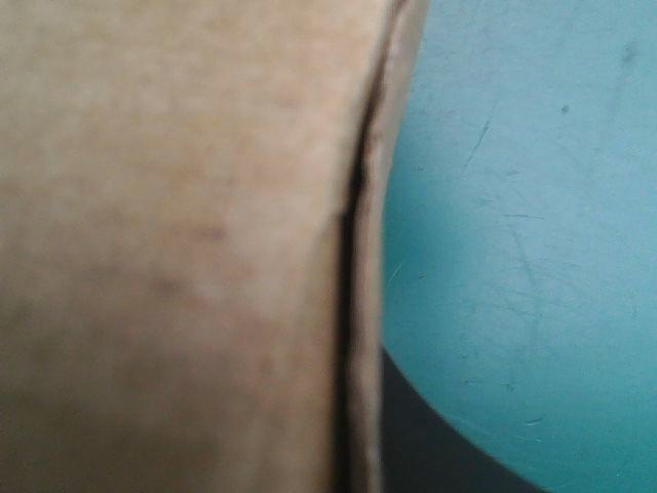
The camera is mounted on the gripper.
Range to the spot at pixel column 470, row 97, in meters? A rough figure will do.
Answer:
The camera is 0.25 meters from the spot at pixel column 470, row 97.
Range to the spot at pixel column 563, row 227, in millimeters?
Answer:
I'd say 249 millimeters.
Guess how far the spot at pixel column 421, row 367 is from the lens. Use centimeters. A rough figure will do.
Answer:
It's about 27 centimeters away.
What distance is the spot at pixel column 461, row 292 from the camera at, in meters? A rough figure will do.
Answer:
I'd estimate 0.26 meters.
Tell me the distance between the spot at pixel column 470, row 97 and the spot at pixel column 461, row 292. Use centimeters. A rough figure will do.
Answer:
They're about 10 centimeters apart.
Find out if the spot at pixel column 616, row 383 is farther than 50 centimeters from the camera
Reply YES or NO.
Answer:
NO
